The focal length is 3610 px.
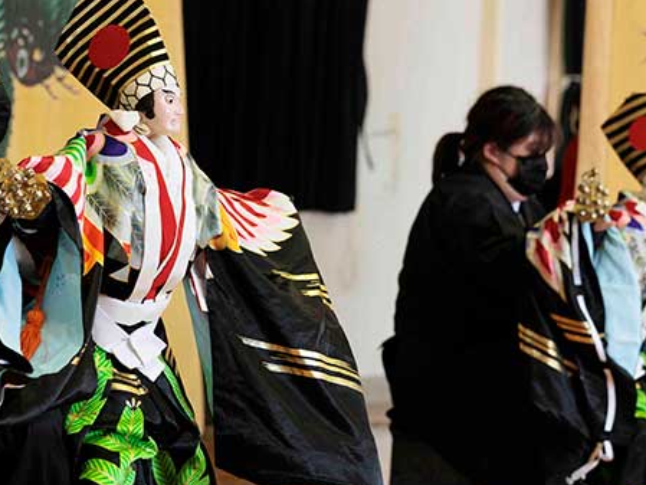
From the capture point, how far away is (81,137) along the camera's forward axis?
6.78 m

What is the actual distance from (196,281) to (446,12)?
1105cm

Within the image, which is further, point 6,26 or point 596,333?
point 6,26

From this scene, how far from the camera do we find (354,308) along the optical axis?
17626mm

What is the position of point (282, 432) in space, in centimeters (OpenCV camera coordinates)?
(-8, 37, 696)

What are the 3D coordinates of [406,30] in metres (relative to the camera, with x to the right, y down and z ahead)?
(0.41, -1.04, 17.77)

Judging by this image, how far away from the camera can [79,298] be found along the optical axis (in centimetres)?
641

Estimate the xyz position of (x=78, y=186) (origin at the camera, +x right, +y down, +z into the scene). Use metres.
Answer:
(-0.44, -0.10, 6.56)

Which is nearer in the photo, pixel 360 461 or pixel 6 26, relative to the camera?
pixel 360 461

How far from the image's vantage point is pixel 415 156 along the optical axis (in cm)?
1799

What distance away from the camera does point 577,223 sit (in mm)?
9058

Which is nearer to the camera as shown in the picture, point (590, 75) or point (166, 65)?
point (166, 65)

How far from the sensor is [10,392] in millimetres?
6360

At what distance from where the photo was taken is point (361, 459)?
699 cm

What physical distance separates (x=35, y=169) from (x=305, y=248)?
100cm

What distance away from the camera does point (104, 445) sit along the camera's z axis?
21.7ft

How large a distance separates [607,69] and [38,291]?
250 inches

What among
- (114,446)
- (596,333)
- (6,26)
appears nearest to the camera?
(114,446)

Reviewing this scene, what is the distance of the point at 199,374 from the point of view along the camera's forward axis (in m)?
12.8

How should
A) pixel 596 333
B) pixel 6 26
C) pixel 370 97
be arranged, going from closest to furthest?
1. pixel 596 333
2. pixel 6 26
3. pixel 370 97

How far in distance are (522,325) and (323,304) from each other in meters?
2.07

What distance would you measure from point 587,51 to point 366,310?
528cm

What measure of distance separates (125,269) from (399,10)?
1105 cm
